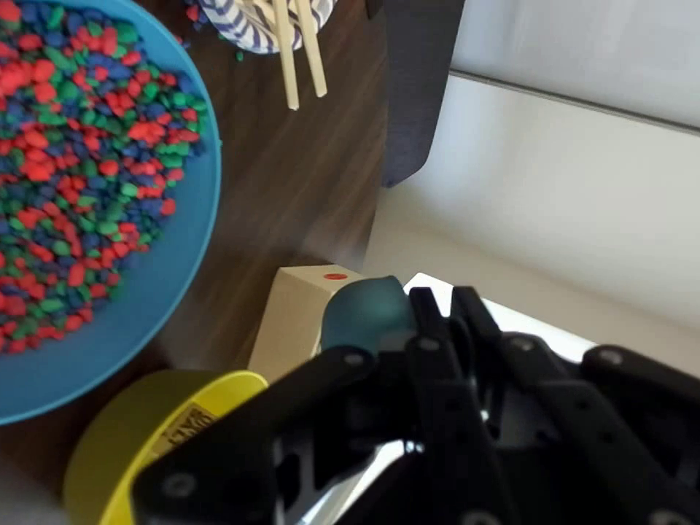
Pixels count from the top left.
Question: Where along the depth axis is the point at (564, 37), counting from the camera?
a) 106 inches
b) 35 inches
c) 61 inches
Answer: c

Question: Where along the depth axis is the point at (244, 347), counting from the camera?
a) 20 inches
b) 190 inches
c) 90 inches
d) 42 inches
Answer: a

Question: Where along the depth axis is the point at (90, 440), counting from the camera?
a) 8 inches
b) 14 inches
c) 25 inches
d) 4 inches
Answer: b

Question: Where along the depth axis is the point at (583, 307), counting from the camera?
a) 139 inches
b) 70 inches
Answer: b

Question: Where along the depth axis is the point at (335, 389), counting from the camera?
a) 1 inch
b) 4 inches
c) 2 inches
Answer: b

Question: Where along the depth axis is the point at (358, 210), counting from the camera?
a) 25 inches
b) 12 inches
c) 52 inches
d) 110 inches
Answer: a

